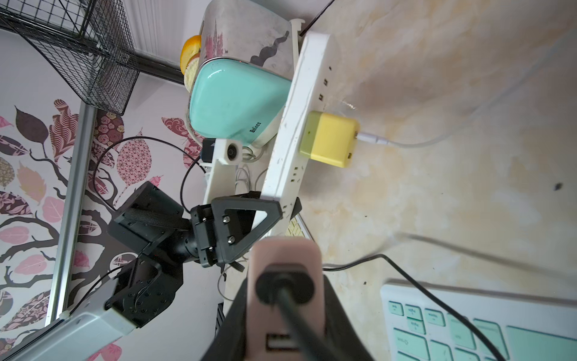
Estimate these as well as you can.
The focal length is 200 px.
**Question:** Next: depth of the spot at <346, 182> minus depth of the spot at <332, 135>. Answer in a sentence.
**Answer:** How much farther the spot at <346, 182> is than the spot at <332, 135> from the camera: 107 mm.

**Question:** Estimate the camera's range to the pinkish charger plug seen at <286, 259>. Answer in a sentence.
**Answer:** From the viewpoint of this photo, the pinkish charger plug seen at <286, 259> is 71 mm away.

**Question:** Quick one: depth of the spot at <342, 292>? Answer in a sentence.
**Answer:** The image puts the spot at <342, 292> at a depth of 259 mm.

